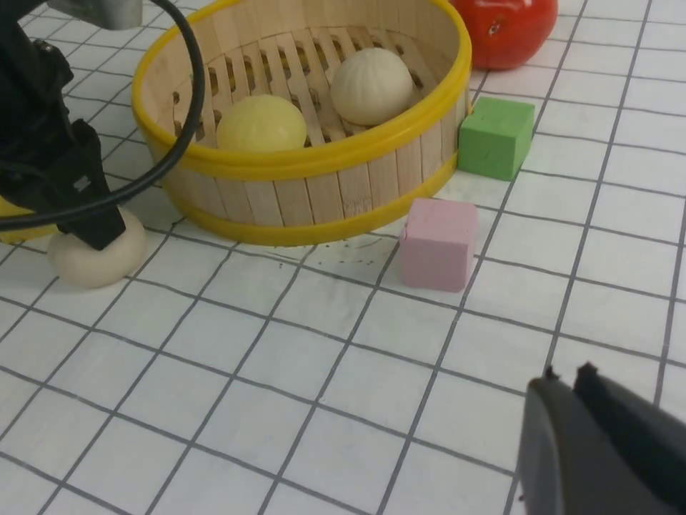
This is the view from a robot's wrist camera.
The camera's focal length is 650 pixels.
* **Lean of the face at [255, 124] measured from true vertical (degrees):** 72
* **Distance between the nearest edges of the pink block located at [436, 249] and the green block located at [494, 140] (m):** 0.06
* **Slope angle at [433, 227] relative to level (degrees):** 3
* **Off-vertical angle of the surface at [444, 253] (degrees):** 5
